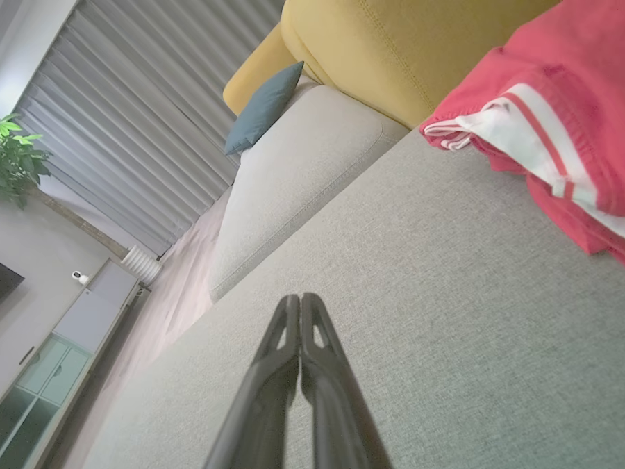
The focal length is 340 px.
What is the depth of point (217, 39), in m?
3.219
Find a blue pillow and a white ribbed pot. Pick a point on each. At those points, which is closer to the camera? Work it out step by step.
Blue pillow: at (264, 110), depth ≈ 164.6 cm
White ribbed pot: at (140, 262), depth ≈ 357.3 cm
Depths: 164.6 < 357.3
Closer to the camera: blue pillow
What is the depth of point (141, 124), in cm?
357.6
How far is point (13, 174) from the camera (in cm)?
297.3
